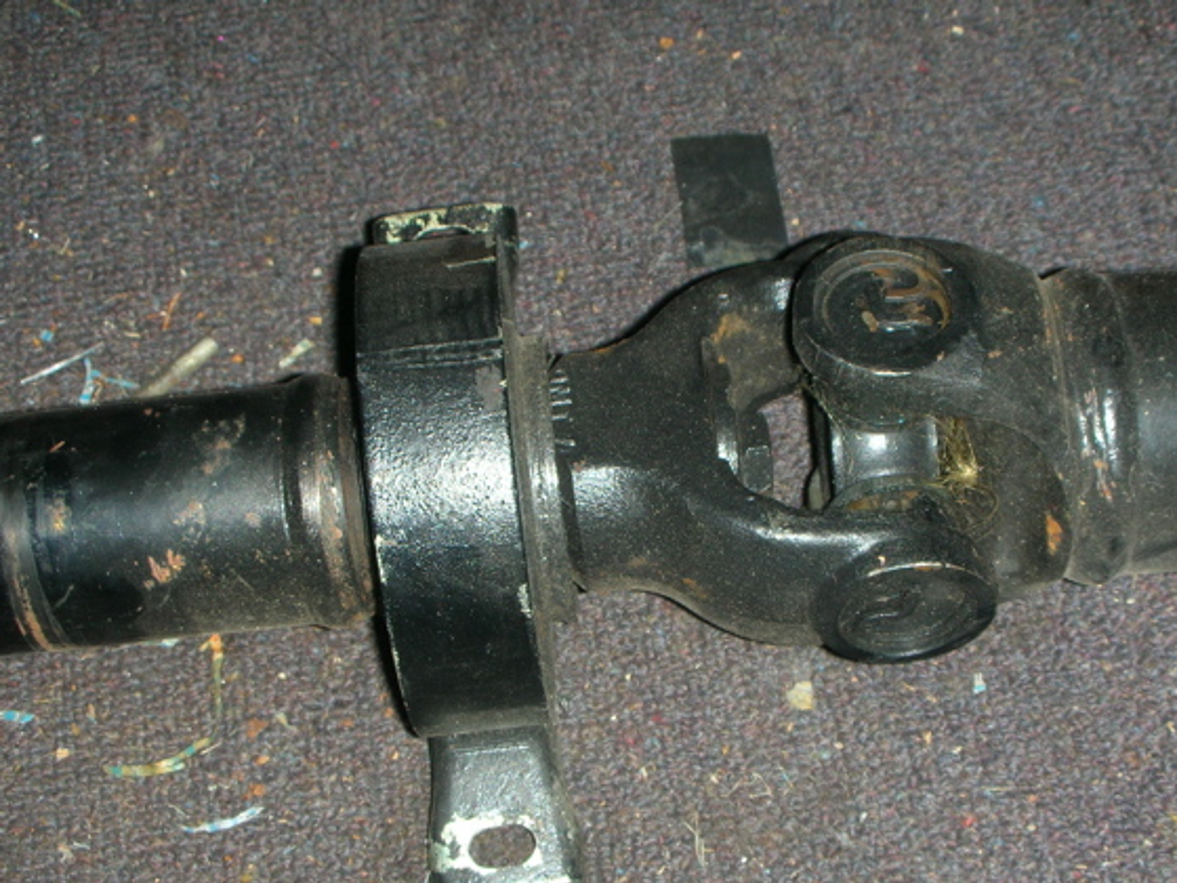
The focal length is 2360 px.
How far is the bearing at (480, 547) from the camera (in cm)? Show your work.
Opposite edges: (426, 211), (492, 882)
Physical size ≈ 14.5 cm
Apparent size = sqrt((492 - 426)^2 + (882 - 211)^2) = 674 px
Distance from the camera = focal length * physical size / apparent size = 2360 * 14.5 / 674 = 50.8 cm
